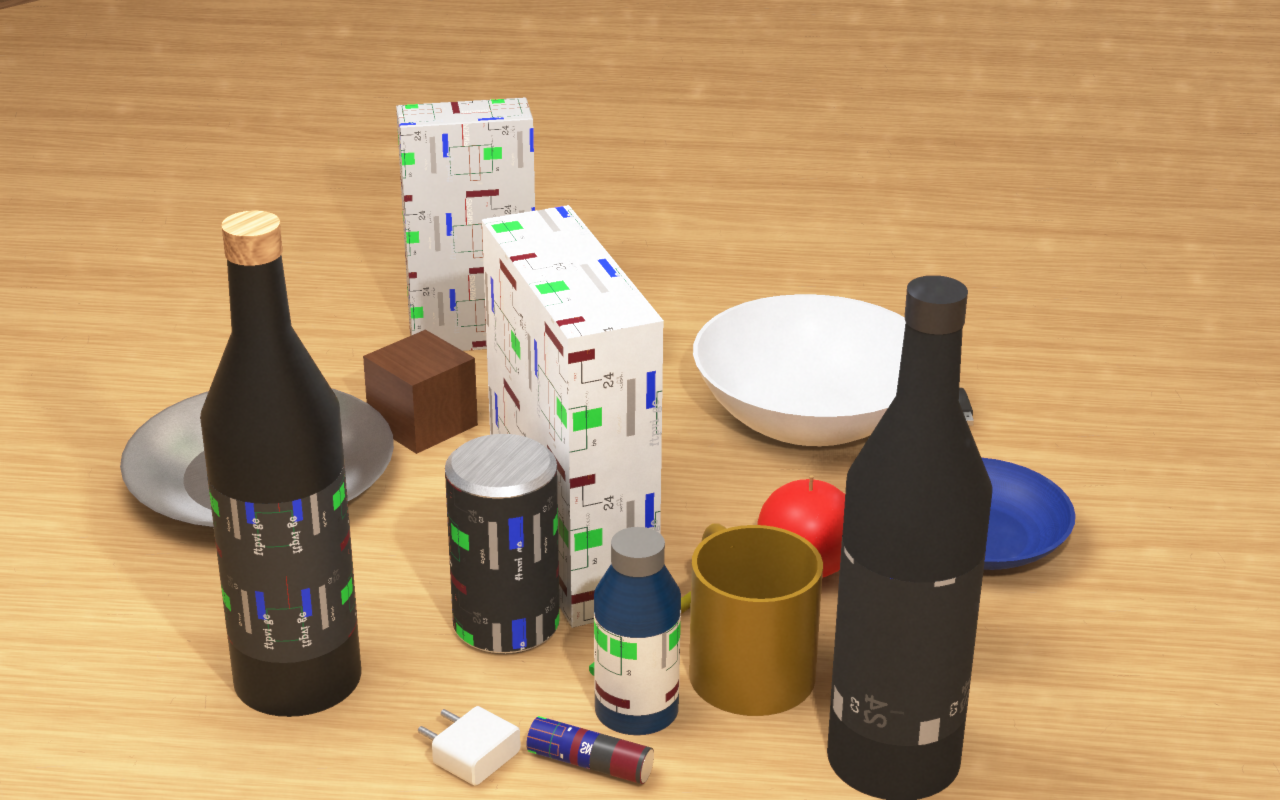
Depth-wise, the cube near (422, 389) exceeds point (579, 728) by 25.9 cm.
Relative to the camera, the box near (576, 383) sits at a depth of 116.6 cm.
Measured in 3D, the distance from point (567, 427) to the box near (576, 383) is 3.1 cm.
